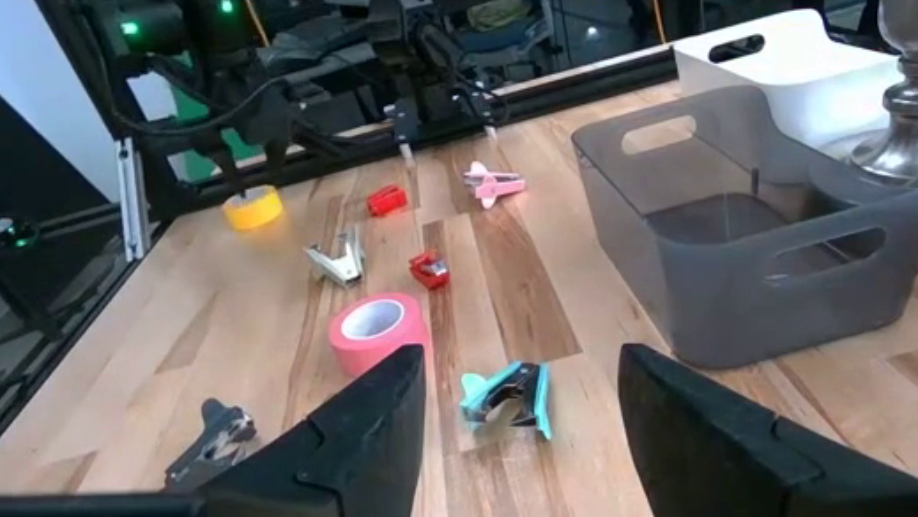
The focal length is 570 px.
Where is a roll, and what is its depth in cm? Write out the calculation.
Pixel: (253, 209)
Edges: (227, 217), (279, 200)
Size in the image = sqrt((279 - 227)^2 + (217 - 200)^2) = 55 px
Actual size ≈ 5.9 cm
Distance = focal length * actual size / size in the image = 570 * 5.9 / 55 = 61.1 cm
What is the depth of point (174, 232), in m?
0.686
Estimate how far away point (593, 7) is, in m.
3.041
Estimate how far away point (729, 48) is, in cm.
55.9
